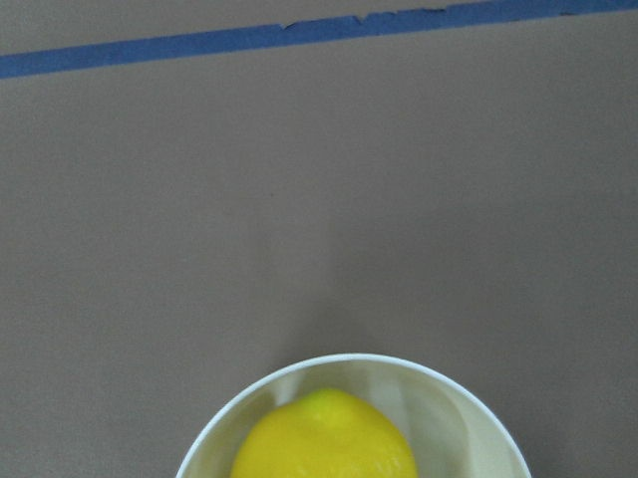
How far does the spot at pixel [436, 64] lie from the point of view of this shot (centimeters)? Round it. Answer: Depth: 20 cm.
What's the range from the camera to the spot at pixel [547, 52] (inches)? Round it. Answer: It's roughly 8 in from the lens.
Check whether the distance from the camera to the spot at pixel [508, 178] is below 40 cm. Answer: yes
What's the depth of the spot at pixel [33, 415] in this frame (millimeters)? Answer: Somewhere near 192 mm.
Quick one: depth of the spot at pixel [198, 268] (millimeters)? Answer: It's 193 mm away.
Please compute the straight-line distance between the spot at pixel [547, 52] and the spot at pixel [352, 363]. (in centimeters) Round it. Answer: ~15 cm
